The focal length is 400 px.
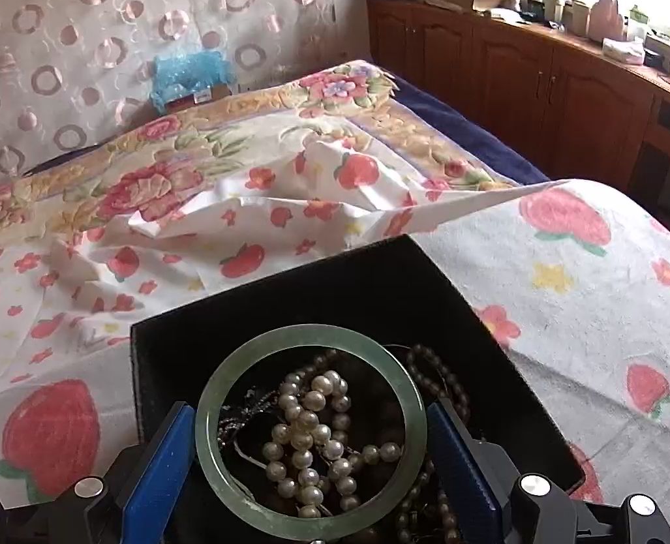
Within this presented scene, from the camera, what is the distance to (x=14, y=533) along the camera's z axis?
0.157 feet

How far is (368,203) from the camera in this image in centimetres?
62.6

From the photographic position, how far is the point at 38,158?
4.808 feet

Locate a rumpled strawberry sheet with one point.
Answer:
[314,199]

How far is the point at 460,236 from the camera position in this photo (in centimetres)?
26.1

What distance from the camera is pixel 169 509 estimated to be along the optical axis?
80 mm

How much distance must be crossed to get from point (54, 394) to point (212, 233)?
48.8 cm

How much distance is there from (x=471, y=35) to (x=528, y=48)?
0.947 ft

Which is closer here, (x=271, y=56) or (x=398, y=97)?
(x=398, y=97)

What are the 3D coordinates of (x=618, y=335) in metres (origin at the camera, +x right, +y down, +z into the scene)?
(0.172, 0.034, 0.196)

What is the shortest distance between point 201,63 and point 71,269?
134.8 centimetres

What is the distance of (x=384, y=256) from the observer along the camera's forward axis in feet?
0.576

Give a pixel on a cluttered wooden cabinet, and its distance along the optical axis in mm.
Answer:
(542, 69), 1138 mm

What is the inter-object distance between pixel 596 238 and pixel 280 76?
189.3 centimetres

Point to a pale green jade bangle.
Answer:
(310,429)

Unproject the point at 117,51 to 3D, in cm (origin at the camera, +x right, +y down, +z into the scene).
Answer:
(-94.1, -101.1, 140.2)

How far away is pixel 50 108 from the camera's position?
1.369 metres

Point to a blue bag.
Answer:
(190, 79)

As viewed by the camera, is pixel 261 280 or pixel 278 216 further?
pixel 278 216

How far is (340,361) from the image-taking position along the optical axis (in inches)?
6.47

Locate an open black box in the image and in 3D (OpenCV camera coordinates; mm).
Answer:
(353, 278), at (8, 3, 175)

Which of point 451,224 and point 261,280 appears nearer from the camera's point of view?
point 261,280
